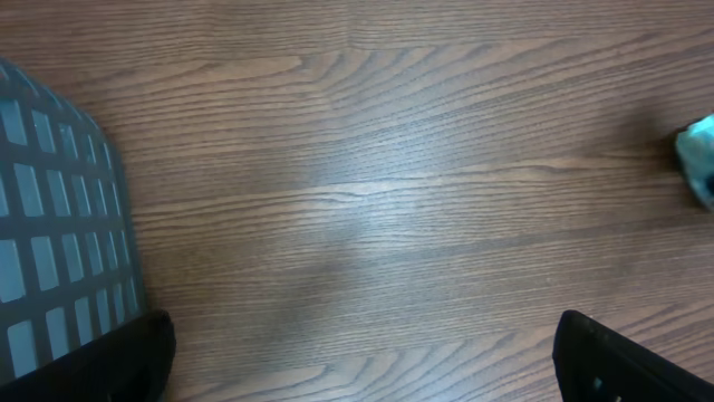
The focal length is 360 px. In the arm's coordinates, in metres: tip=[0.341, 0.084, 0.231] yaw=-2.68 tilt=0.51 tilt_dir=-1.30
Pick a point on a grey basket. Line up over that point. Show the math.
Grey basket: at (70, 271)
Going straight down, the gripper lands at: (329, 250)
Gap right in the picture: about -0.149 m
Gap up in the picture: about -0.003 m
Picture right, in the arm's axes = (cos(yaw), sin(yaw)) = (cos(-2.68), sin(-2.68)) = (-0.895, -0.445)
Picture up, in the arm's axes = (-sin(yaw), cos(yaw)) = (0.445, -0.895)
Move = gap right * picture right + gap up * picture up = -0.149 * (-0.895, -0.445) + (-0.003) * (0.445, -0.895) = (0.132, 0.069) m
New position = tip + move = (0.341, 0.084) + (0.132, 0.069) = (0.473, 0.153) m
Length of the move = sqrt(0.132^2 + 0.069^2) = 0.149 m
Lined up before moving (within 0.02 m)? 0.149 >= 0.02, so no
